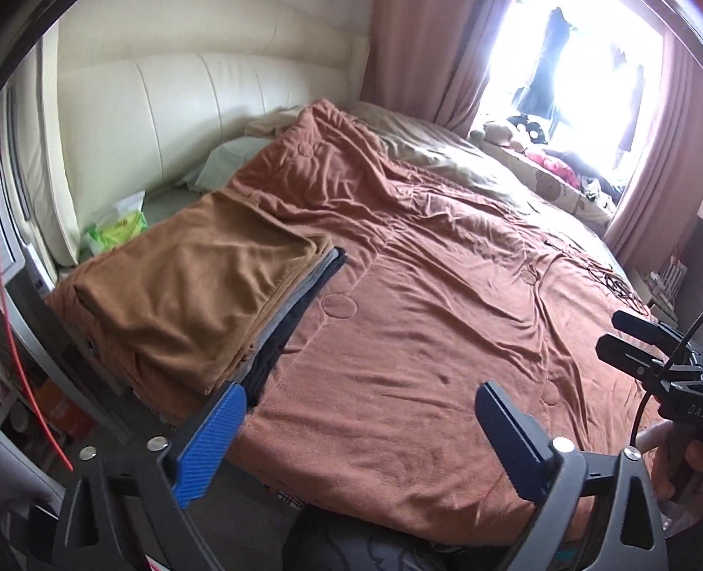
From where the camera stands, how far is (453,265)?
63.1 centimetres

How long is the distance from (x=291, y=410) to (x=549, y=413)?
1.305ft

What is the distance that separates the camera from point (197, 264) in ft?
1.139

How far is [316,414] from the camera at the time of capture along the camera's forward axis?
300 millimetres

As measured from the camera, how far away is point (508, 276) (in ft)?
2.149

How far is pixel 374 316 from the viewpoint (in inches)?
17.49

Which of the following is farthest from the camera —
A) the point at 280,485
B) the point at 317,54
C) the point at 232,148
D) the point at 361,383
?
the point at 317,54

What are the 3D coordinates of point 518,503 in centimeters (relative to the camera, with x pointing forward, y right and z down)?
(22.9, 20.4, 26.2)

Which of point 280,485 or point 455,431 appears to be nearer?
point 280,485

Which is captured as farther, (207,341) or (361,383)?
(361,383)

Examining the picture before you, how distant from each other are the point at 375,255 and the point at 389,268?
0.044 meters

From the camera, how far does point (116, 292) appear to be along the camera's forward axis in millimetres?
275

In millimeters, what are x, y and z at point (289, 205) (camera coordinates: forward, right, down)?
(627, -140, -183)

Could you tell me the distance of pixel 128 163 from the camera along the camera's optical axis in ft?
1.469

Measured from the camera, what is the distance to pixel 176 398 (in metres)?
0.262

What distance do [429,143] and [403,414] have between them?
3.985 ft

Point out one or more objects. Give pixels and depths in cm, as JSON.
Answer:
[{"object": "rust-brown bed cover", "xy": [426, 303], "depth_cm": 48.9}]

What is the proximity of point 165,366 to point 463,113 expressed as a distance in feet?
5.513
